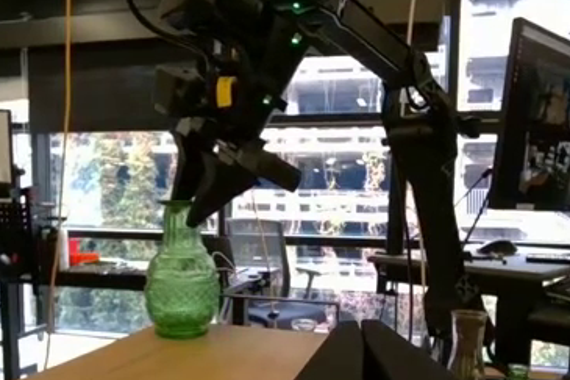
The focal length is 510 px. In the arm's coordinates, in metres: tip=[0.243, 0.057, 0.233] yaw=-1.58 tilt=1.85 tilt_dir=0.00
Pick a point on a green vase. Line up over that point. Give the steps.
Green vase: pixel (185, 286)
Where the gripper would land: below the image
Gap right in the image ~ -0.128 m
Gap up in the image ~ 0.373 m
Image right, in the arm's axes = (cos(yaw), sin(yaw)) = (cos(-1.58), sin(-1.58)) = (-0.009, -1.000)
Image up, in the arm's axes = (-sin(yaw), cos(yaw)) = (1.000, -0.009)
Move = gap right * image right + gap up * image up = -0.128 * (-0.009, -1.000) + 0.373 * (1.000, -0.009) = (0.374, 0.125) m
Goal = tip + move = (0.243, 0.057) + (0.374, 0.125) = (0.617, 0.182) m
Length of the move = sqrt(0.374**2 + 0.125**2) = 0.394 m
Lined up before moving (within 0.02 m)? 0.394 >= 0.02, so no
